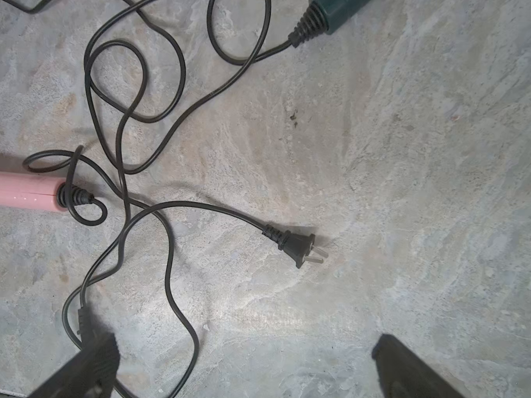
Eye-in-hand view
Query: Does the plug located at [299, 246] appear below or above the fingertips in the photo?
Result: In the photo, the plug located at [299, 246] is above the fingertips.
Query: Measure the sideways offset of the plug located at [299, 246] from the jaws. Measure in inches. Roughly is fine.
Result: The left/right gap between the gripper fingers and the plug located at [299, 246] measures 2in right.
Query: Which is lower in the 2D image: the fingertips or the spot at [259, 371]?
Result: The spot at [259, 371] is lower in the 2D image.
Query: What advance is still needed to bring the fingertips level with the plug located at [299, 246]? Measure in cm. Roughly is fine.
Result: The remaining forward travel before the fingers are even with the plug located at [299, 246] is 12cm.
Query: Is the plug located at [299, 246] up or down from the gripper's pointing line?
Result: To aim directly at the plug located at [299, 246], the end effector must shift, in its own frame, down.
